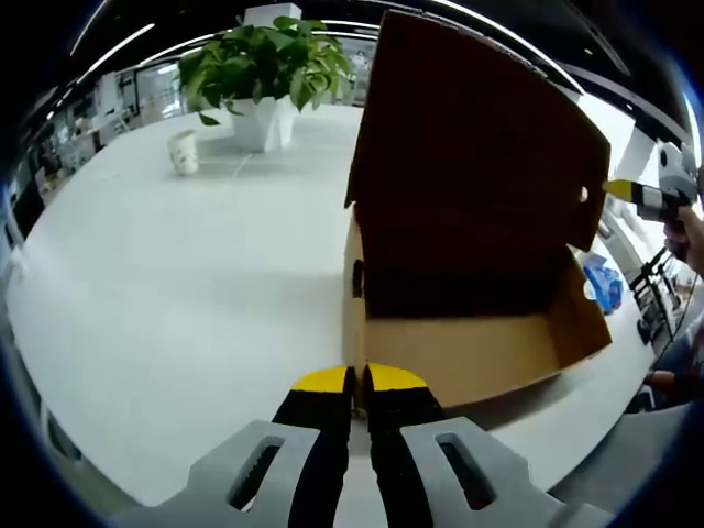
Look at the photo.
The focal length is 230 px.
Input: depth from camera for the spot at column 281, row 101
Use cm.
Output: About 35.2 cm
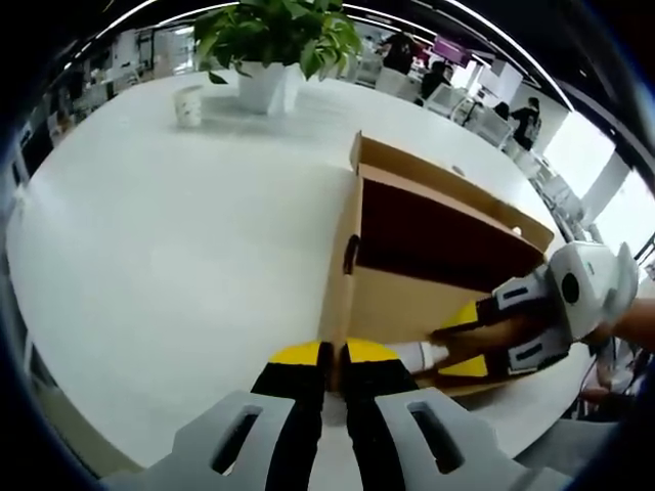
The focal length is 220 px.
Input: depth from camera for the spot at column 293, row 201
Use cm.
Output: About 26.4 cm
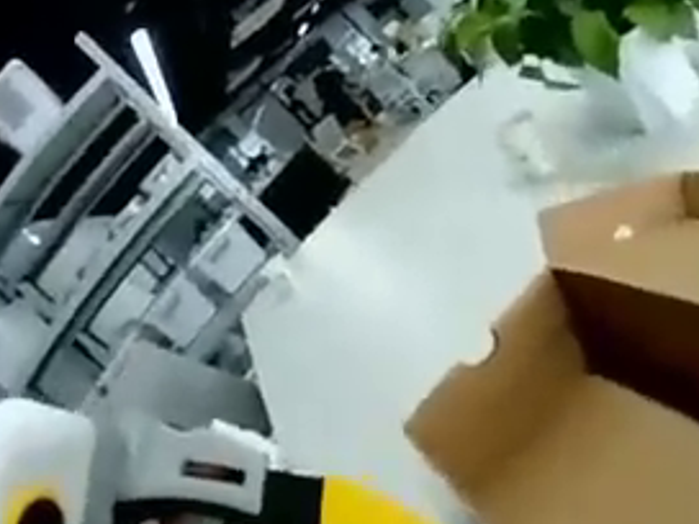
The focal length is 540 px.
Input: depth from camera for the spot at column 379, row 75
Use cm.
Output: About 604.9 cm
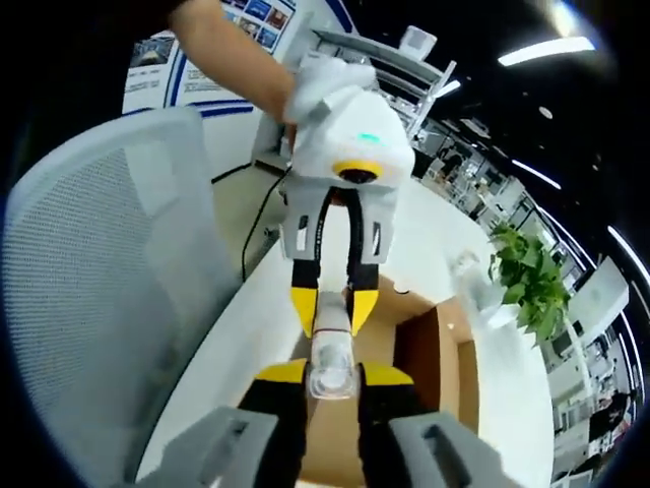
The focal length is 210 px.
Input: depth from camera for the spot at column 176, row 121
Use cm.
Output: About 12.9 cm
